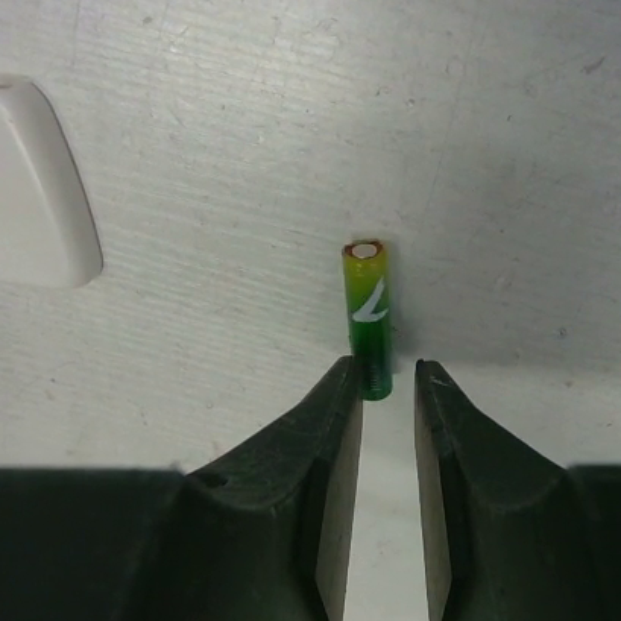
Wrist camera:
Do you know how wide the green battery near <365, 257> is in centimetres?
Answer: Best guess: 1.0 cm.
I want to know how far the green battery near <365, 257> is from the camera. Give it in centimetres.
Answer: About 13.4 cm from the camera.
